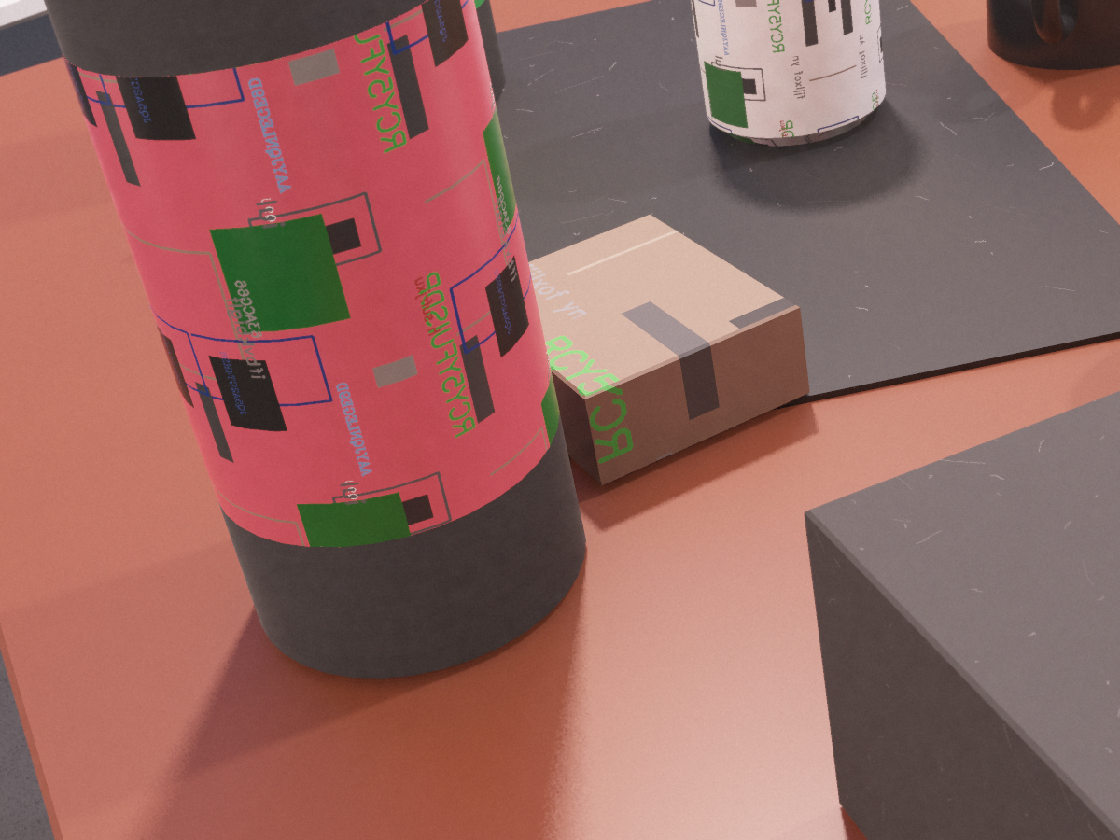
Input: Along the viewing direction, how far away is the box seen at 660,345? Use a full sentence.
Output: The box seen at 660,345 appears at a camera distance of 45.6cm.
Input: how far the point at 23,813 from the box seen at 660,345
Use a full sentence.
Output: distance from the point at 23,813 to the box seen at 660,345 is roughly 108.0cm
Input: What's the range from the camera to the point at 1013,463? Use a full sentence.
Output: By my estimate, the point at 1013,463 is 30.8cm from the camera.
Input: Please report the distance between the lens and the point at 903,797. Use a full sentence.
Output: The distance from the camera to the point at 903,797 comes out to 30.9cm.
Input: Taking 60cm as the threshold, is the point at 185,117 beyond it from the camera? Answer yes or no.
Output: no
Input: What's the distance from my viewpoint to the point at 790,157? Tell me briefly.
Output: The camera is separated from the point at 790,157 by 61.5cm.
Input: The point at 195,466 closer than 100cm to the lens? Answer yes or no.
Output: yes
